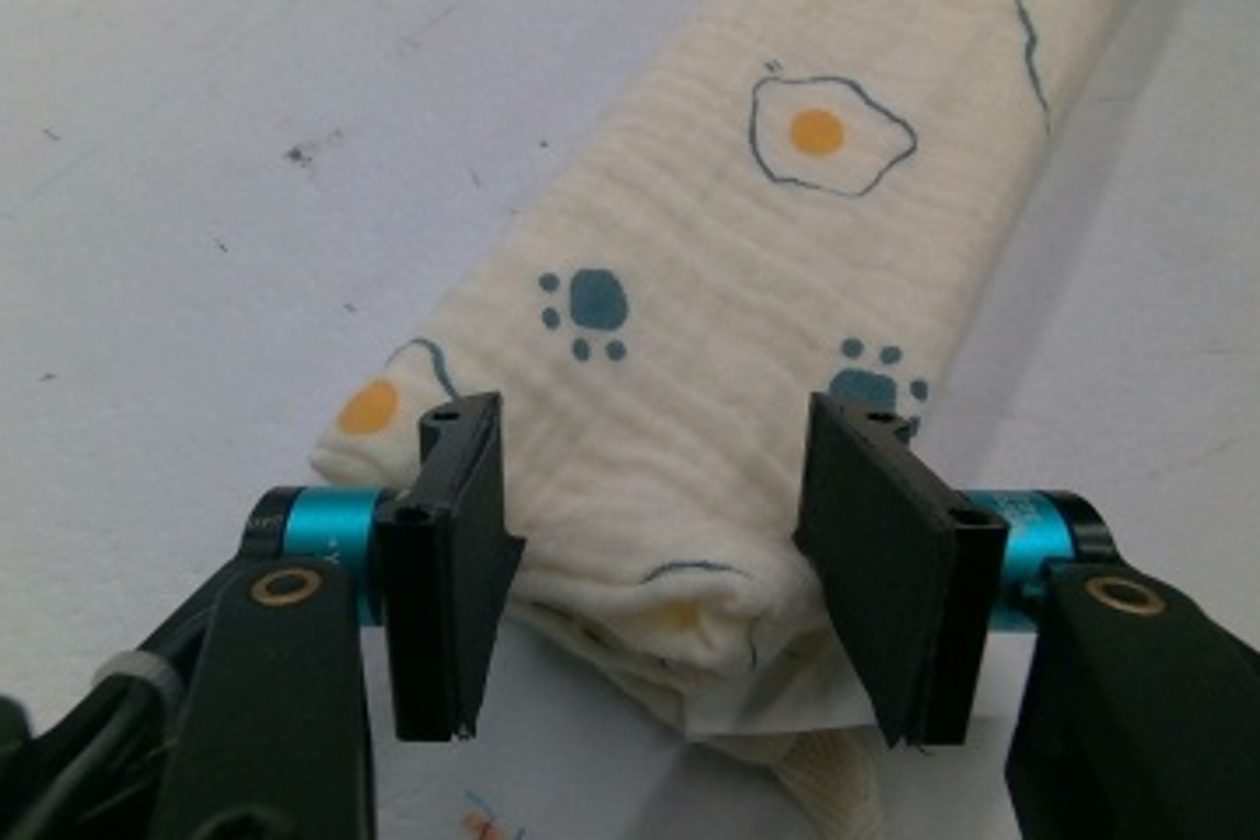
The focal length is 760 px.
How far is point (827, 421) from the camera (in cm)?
9.0
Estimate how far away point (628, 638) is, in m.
0.090
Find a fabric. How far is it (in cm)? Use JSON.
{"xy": [736, 271], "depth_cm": 12.6}
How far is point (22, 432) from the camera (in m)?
0.131
